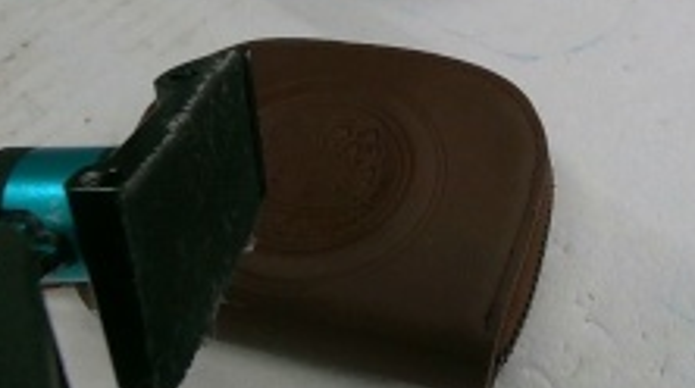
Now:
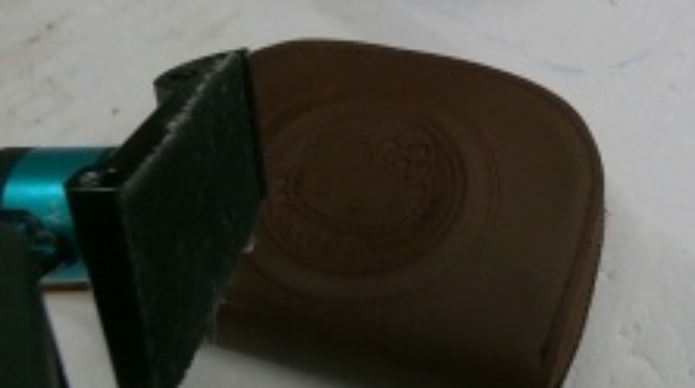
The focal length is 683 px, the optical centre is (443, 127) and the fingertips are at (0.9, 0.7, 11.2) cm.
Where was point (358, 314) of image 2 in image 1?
[309, 291]
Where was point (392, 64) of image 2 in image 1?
[348, 58]
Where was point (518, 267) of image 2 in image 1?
[463, 240]
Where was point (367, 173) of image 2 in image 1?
[320, 160]
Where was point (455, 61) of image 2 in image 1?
[410, 52]
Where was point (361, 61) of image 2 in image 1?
[318, 56]
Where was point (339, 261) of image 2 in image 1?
[290, 242]
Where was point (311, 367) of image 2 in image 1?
[272, 347]
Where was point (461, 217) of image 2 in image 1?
[408, 196]
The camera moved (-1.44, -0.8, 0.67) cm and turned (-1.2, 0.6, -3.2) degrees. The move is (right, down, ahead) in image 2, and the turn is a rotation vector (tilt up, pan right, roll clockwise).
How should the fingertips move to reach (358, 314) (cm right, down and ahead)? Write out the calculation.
Same point in image 1: (309, 291)
Lens distortion: small
Without the rotation = (309, 291) rotated by (1.2, -0.6, 3.2) degrees = (294, 268)
Parallax in x = 294 - 358 = -64 px
Pixels from centre = 294 - 443 = -149 px
Depth = (focal length · move right - pixels from centre · move ahead) / parallax = (683 · (-1.44) - (-149) · 0.67) / (-64) = (-983.52 - (-99.83)) / (-64) = -883.69 / (-64) = 13.8 cm
Right of the camera = (x - centre x) · depth / focal length = (358 - 443) · 13.8 / 683 = -1.7 cm
Down from the camera = (y - centre y) · depth / focal length = (314 - 127) · 13.8 / 683 = 3.8 cm
From the fingertips = (right, down, depth) - fingertips = (-1.7, 3.8, 13.8) - (0.9, 0.7, 11.2) = (-2.6, 3.1, 2.6) cm
Would the fingertips close on that exact spot? no
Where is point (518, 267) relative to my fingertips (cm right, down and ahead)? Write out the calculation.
Same point in image 1: (463, 240)
Lens distortion: small
Without the rotation = (463, 240) rotated by (1.2, -0.6, 3.2) degrees = (450, 226)
Parallax in x = 450 - 518 = -68 px
Pixels from centre = 450 - 443 = 7 px
Depth = (focal length · move right - pixels from centre · move ahead) / parallax = (683 · (-1.44) - 7 · 0.67) / (-68) = (-983.52 - 4.69) / (-68) = -988.21 / (-68) = 14.5 cm
Right of the camera = (x - centre x) · depth / focal length = (518 - 443) · 14.5 / 683 = 1.6 cm
Down from the camera = (y - centre y) · depth / focal length = (267 - 127) · 14.5 / 683 = 3.0 cm
From the fingertips = (right, down, depth) - fingertips = (1.6, 3.0, 14.5) - (0.9, 0.7, 11.2) = (0.7, 2.3, 3.3) cm
Would the fingertips close on that exact spot? no
